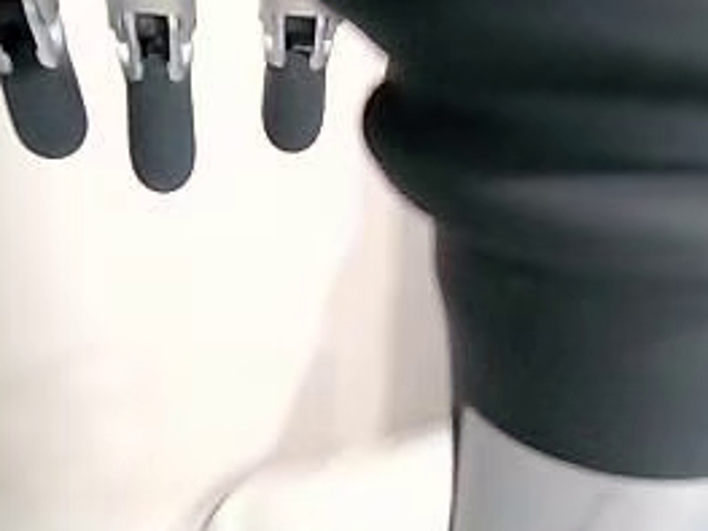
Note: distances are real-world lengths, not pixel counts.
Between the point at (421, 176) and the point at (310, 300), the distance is 230 millimeters.
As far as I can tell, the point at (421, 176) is 62 millimeters from the camera.
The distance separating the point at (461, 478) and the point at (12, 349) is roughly 265 millimeters.
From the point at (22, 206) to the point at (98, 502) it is 112 millimeters.
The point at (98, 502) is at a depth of 270 millimeters.
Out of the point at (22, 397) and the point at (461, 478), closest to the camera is the point at (461, 478).
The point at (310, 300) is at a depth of 290 millimeters.
